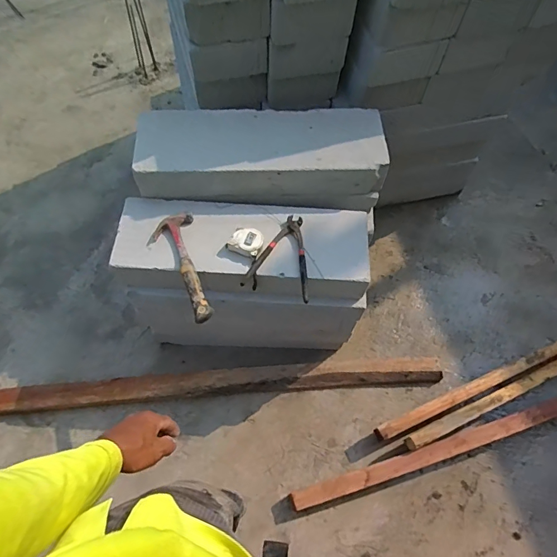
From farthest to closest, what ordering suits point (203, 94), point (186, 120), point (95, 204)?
1. point (95, 204)
2. point (203, 94)
3. point (186, 120)

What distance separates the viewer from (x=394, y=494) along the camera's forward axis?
1.226 metres

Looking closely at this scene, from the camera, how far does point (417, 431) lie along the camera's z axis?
121.7 centimetres

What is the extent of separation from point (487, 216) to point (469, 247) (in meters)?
0.188

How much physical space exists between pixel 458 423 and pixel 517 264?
755 mm

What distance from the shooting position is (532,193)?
6.031 feet

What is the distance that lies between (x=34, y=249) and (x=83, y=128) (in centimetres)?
62.2

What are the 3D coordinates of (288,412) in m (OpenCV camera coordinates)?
(0.031, 0.418, 1.324)

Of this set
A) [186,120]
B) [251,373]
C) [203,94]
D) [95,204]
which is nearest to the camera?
[186,120]

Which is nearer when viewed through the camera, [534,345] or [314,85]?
[314,85]

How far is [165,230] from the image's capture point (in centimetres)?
100.3

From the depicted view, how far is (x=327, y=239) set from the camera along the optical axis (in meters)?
1.017

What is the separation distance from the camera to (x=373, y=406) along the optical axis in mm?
1347

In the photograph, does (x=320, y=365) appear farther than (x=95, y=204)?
No

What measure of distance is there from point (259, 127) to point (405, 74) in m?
0.445

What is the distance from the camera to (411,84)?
3.954 feet

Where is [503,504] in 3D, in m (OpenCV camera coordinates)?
(0.649, 0.652, 1.219)

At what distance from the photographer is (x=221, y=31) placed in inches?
39.85

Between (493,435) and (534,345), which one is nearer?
(493,435)

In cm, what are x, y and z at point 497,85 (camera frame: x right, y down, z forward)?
(67.4, -59.5, 130.5)

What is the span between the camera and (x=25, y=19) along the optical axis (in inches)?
87.67

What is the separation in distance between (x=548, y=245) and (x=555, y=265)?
0.101 metres

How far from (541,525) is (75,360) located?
4.921 ft
